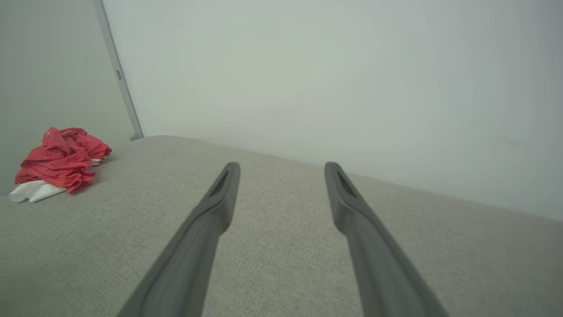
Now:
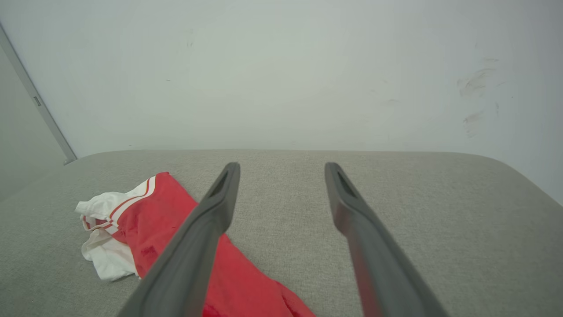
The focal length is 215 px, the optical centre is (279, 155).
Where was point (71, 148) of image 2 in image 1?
[140, 123]
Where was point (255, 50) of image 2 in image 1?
[347, 56]
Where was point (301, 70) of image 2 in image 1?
[398, 85]
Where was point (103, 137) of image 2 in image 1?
[170, 119]
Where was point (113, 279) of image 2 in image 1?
hidden
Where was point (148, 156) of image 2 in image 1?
[210, 150]
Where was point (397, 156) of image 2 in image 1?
[515, 220]
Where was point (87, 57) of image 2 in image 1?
[172, 40]
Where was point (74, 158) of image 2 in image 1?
[140, 135]
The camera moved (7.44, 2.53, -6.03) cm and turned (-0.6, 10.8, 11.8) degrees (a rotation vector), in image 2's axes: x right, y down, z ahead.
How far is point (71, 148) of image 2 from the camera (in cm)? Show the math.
Match in image 1: (140, 123)
Lens distortion: too large to triangulate
Depth by eye ~ 88.0 cm
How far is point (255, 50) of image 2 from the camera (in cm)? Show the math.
Match in image 1: (347, 56)
Lens distortion: small
Without the rotation = (347, 56) rotated by (0.6, -10.8, -11.8) degrees = (284, 49)
Parallax in x = 284 - 255 = 29 px
Pixels from centre = 284 - 279 = 5 px
Depth = (focal length * move right - pixels from centre * move ahead) / parallax = (215 * 7.44 - 5 * (-6.03)) / 29 = (1599.6 - (-30.15)) / 29 = 1629.75 / 29 = 56.2 cm
